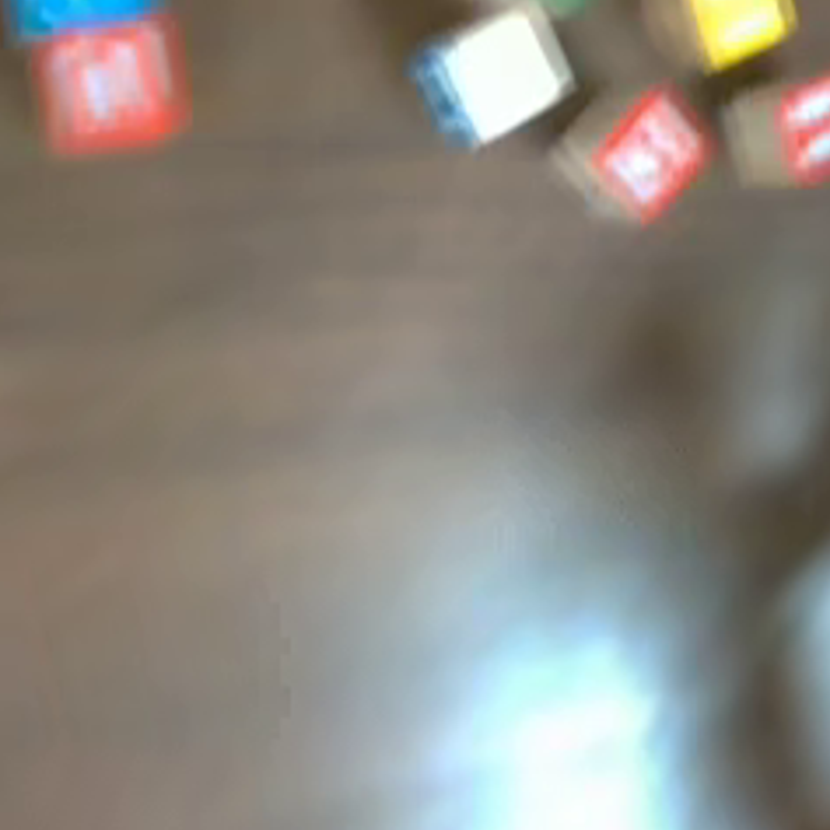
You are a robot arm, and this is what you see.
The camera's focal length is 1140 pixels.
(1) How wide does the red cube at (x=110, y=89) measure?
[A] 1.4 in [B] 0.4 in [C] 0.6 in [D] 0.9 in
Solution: [A] 1.4 in
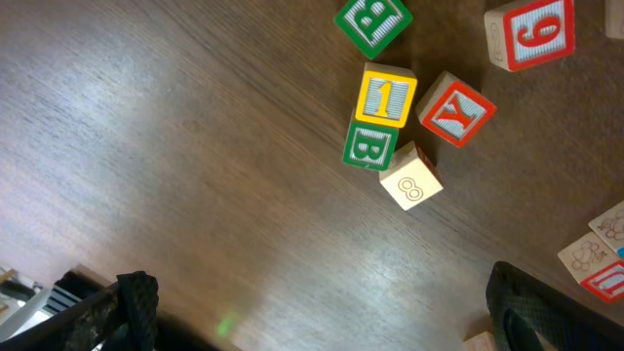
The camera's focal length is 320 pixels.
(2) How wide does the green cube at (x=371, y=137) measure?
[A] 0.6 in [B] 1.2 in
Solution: [B] 1.2 in
